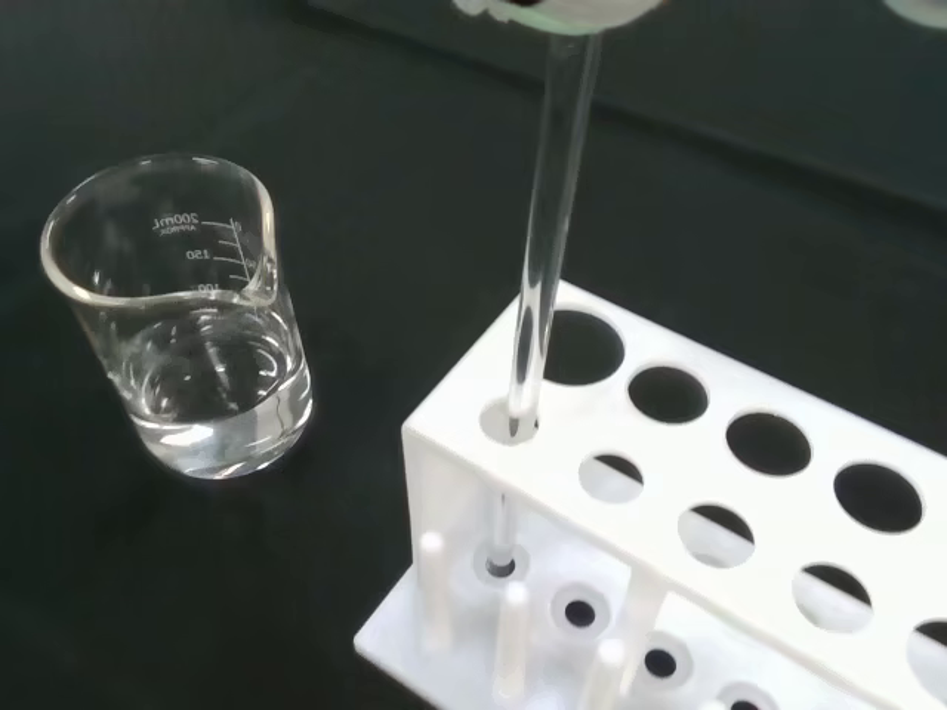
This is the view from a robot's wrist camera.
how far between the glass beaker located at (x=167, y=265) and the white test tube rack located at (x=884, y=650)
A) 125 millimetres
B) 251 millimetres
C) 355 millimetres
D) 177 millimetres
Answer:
B) 251 millimetres
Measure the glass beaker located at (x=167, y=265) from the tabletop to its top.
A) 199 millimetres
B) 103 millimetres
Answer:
B) 103 millimetres
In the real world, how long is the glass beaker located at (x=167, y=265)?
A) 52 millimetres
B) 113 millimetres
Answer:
B) 113 millimetres
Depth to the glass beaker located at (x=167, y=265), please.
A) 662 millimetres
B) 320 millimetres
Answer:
B) 320 millimetres
